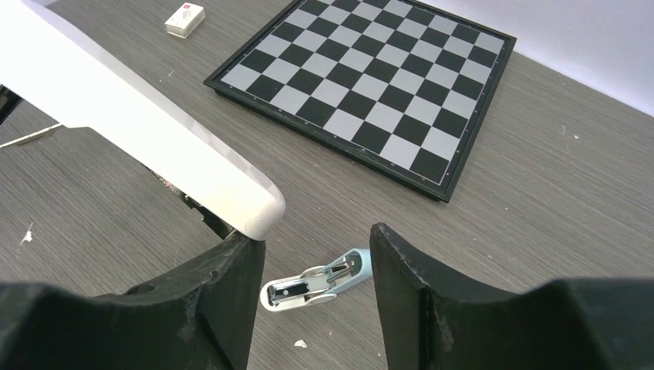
Query: What's the depth of the black-and-white chessboard located at [370, 77] in this frame? Roughly is fine. Reply in plain English.
Result: 42 cm.
Query: how about the spot at [111, 207], is it farther than 18 cm from the camera
True or false?
Result: True.
Query: Distance of the spot at [591, 52] from camera < 72 cm? True or false?
Result: True.
